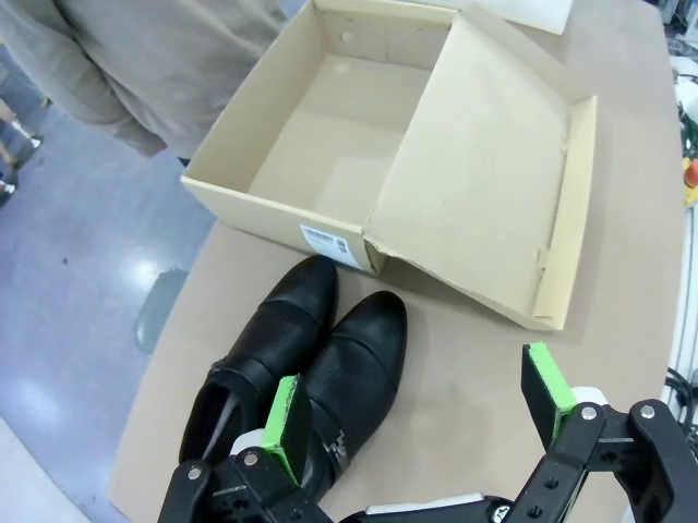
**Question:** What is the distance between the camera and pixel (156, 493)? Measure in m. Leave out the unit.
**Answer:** 0.401

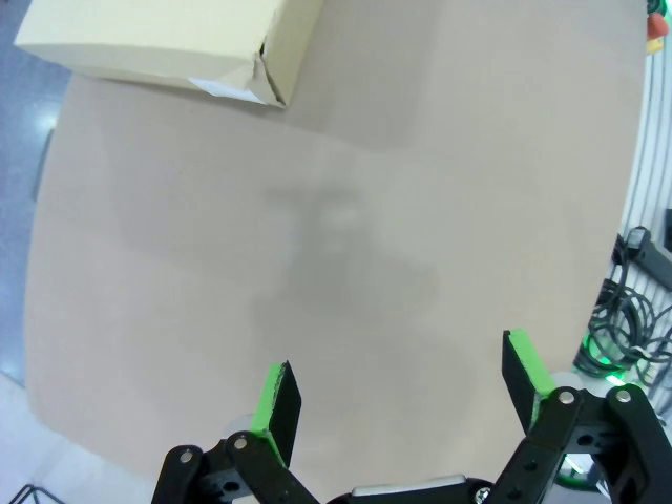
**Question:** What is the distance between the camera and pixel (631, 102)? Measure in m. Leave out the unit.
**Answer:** 0.312

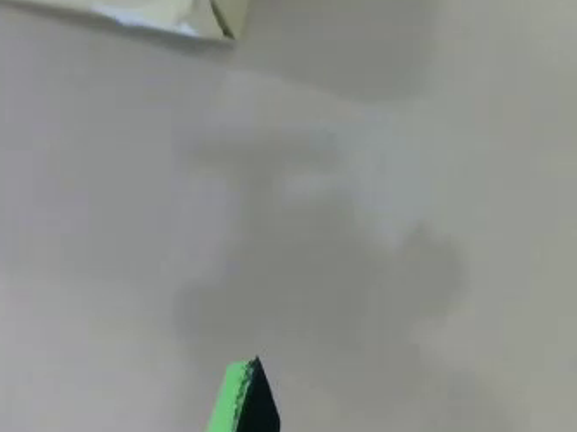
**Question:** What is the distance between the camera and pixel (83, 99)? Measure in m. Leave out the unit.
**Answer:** 0.356

